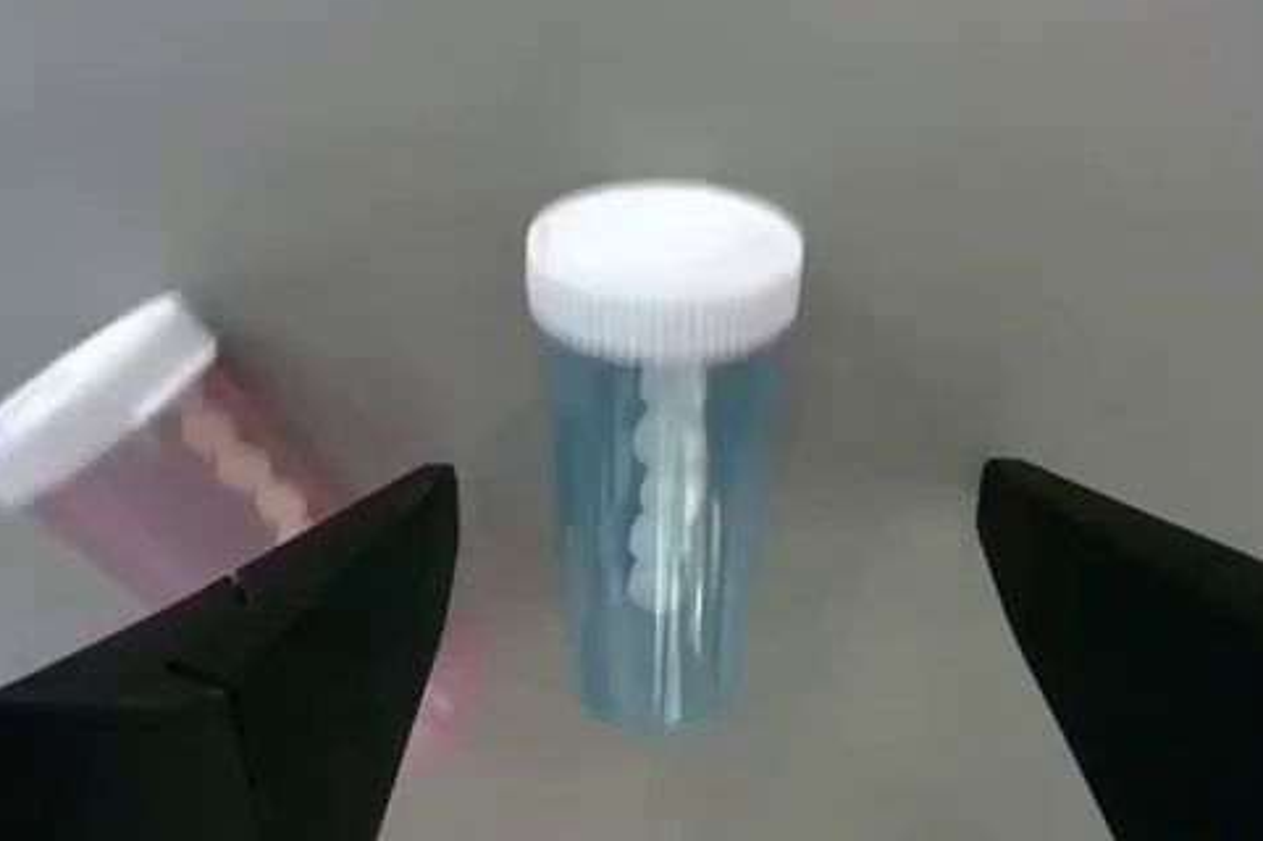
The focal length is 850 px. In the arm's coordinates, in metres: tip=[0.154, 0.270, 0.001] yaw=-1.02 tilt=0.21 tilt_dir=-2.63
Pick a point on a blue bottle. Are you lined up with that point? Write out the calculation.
Blue bottle: at (660, 453)
Where the gripper would land: (741, 506)
Offset right in the image ~ -0.010 m
Offset up in the image ~ 0.014 m
Image right, in the arm's axes = (cos(yaw), sin(yaw)) = (cos(-1.02), sin(-1.02)) = (0.523, -0.852)
Image up, in the arm's axes = (-sin(yaw), cos(yaw)) = (0.852, 0.523)
Move = offset right * image right + offset up * image up = -0.010 * (0.523, -0.852) + 0.014 * (0.852, 0.523) = (0.007, 0.016) m
Goal = tip + move = (0.154, 0.270) + (0.007, 0.016) = (0.161, 0.286) m
Length of the move = sqrt(0.007**2 + 0.016**2) = 0.017 m
Lined up (within 0.02 m)? 0.017 < 0.02, so yes
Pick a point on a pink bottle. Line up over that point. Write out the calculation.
Pink bottle: at (166, 463)
Where the gripper would land: (741, 506)
Offset right in the image ~ -0.063 m
Offset up in the image ~ 0.015 m
Image right, in the arm's axes = (cos(yaw), sin(yaw)) = (cos(-1.02), sin(-1.02)) = (0.523, -0.852)
Image up, in the arm's axes = (-sin(yaw), cos(yaw)) = (0.852, 0.523)
Move = offset right * image right + offset up * image up = -0.063 * (0.523, -0.852) + 0.015 * (0.852, 0.523) = (-0.020, 0.062) m
Goal = tip + move = (0.154, 0.270) + (-0.020, 0.062) = (0.134, 0.332) m
Length of the move = sqrt((-0.020)**2 + 0.062**2) = 0.065 m
Already lined up (within 0.02 m)? 0.065 >= 0.02, so no
